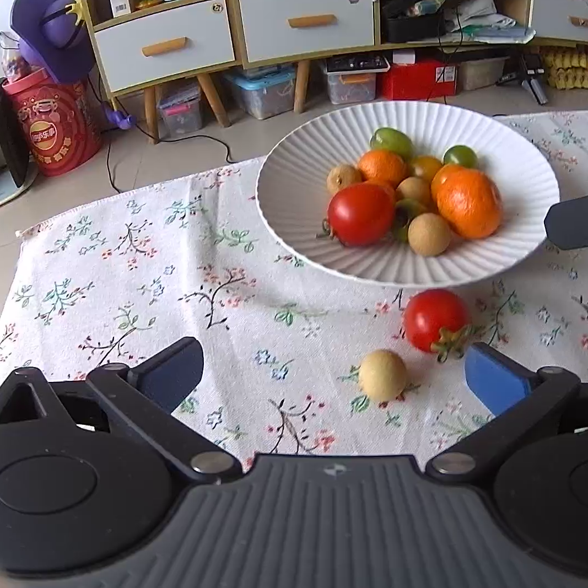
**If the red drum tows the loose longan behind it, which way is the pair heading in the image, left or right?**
Left.

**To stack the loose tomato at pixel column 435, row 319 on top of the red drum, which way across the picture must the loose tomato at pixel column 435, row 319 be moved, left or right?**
Left.

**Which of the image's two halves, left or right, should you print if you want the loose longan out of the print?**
Left.

